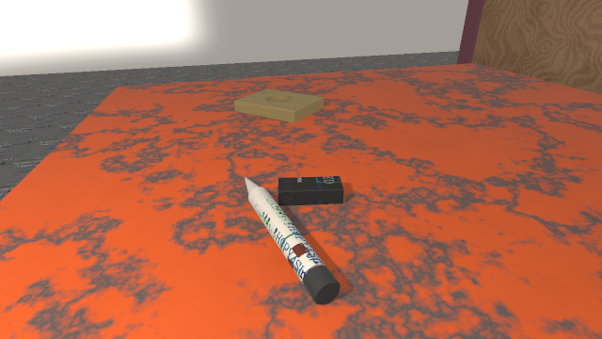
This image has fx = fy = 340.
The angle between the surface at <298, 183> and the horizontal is 0 degrees.
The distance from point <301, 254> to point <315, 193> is 7.6 centimetres.
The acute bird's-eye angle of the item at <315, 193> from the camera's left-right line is 2 degrees.
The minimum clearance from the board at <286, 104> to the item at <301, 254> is 16.8 centimetres.
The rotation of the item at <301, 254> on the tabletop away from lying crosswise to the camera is 64 degrees.
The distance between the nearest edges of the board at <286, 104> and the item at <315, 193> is 17.3 centimetres.
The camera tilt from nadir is 63 degrees.
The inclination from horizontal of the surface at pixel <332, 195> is 89 degrees.
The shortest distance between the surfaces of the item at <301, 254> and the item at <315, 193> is 0.5 centimetres.
